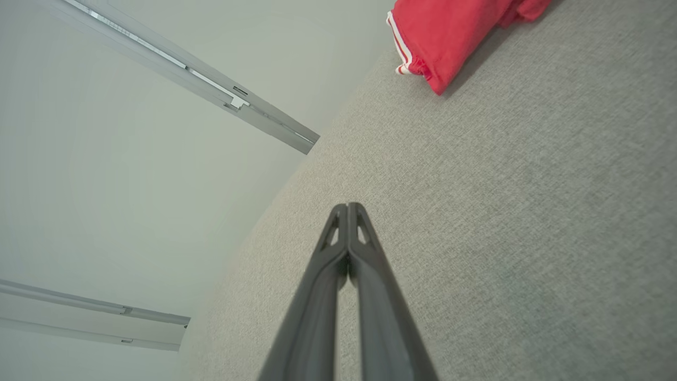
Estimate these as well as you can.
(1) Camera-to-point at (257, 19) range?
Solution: 52.6 cm
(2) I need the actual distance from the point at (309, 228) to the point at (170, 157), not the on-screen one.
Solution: 53.1 cm
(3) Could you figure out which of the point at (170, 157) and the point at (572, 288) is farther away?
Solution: The point at (170, 157)
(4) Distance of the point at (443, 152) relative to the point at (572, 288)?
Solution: 11.8 cm
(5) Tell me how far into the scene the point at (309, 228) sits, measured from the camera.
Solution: 31.1 cm
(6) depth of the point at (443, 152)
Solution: 20.4 cm
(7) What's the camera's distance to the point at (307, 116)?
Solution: 65.8 cm
